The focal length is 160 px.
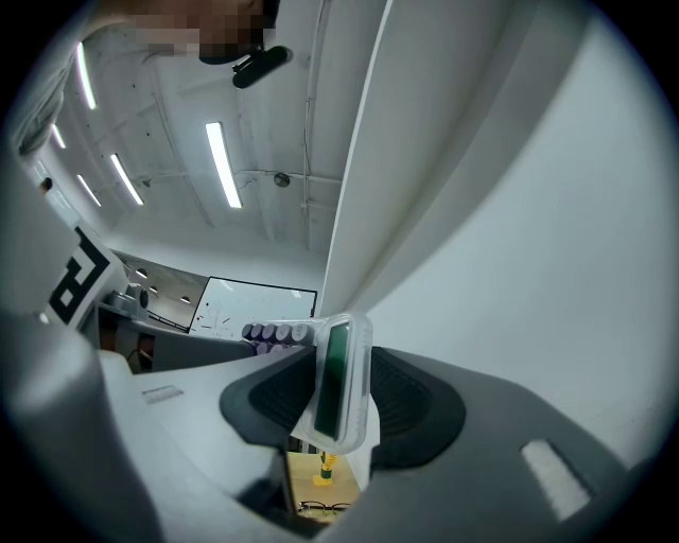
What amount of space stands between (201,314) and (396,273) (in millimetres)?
1728

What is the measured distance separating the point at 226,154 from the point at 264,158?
19.38 inches

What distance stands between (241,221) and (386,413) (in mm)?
3660

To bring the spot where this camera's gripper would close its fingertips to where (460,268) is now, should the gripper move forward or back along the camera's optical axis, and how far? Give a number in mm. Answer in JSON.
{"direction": "forward", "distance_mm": 73}

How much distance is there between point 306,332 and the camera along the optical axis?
0.12m

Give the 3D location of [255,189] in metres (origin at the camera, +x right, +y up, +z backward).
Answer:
(-1.373, 1.239, -2.202)

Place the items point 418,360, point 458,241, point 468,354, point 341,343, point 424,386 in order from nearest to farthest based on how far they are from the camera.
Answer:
point 424,386
point 418,360
point 341,343
point 468,354
point 458,241

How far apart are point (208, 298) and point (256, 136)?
1.90 metres

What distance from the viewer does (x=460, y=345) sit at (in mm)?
155

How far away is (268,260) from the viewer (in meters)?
2.93

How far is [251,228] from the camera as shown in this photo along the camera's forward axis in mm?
3054

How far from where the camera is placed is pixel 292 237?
3.04 meters

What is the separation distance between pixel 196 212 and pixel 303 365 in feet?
13.93

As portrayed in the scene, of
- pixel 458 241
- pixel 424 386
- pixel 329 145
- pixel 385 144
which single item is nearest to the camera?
pixel 424 386

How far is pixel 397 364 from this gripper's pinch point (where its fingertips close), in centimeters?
4.7

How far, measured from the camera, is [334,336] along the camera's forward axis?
0.367 feet

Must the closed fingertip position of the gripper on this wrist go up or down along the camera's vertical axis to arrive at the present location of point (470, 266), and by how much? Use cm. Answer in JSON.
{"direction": "up", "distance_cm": 5.4}

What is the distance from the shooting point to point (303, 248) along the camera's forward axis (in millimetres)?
3179

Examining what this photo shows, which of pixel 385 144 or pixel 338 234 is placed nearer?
pixel 385 144

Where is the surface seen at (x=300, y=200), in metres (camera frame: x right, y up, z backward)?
(-0.619, 1.001, -2.261)

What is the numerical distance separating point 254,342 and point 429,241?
29.4 centimetres

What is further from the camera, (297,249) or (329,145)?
(297,249)

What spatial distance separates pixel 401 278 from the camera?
345 millimetres

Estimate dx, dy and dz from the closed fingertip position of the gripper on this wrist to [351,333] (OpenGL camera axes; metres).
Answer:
(0.014, 0.007, 0.000)

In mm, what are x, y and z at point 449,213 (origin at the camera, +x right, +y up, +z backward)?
(164, 82, -211)

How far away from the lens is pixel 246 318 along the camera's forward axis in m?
1.23
